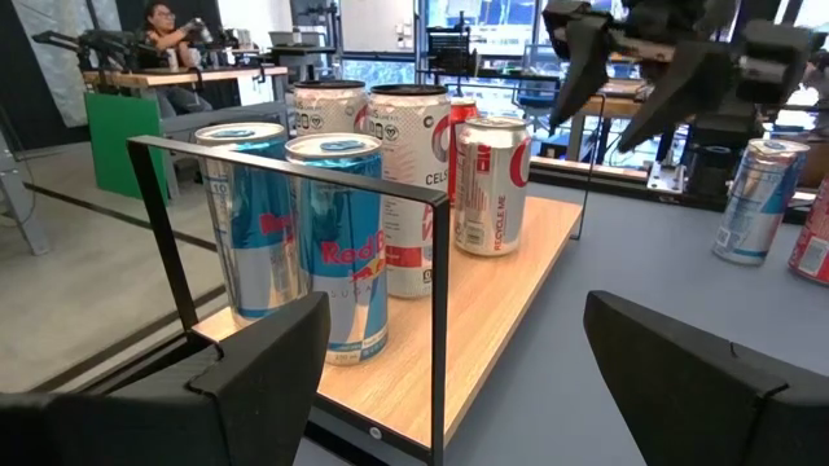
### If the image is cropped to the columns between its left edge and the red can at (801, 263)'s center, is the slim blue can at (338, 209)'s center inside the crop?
yes

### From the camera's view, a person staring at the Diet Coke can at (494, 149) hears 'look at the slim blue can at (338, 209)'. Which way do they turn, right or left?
left

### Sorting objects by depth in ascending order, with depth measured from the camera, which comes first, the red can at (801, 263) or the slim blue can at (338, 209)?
the slim blue can

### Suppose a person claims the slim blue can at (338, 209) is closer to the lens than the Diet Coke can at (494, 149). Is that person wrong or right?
right

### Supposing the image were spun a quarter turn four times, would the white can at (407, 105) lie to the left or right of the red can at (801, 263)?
left

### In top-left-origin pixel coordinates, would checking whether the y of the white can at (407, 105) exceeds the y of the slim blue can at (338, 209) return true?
no

